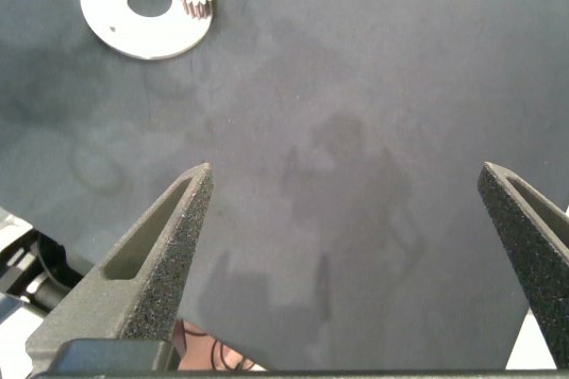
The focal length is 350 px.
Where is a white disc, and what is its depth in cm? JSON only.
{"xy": [150, 38], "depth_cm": 37.7}
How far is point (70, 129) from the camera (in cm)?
35.2
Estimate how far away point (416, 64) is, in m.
0.439
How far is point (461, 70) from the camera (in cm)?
45.0
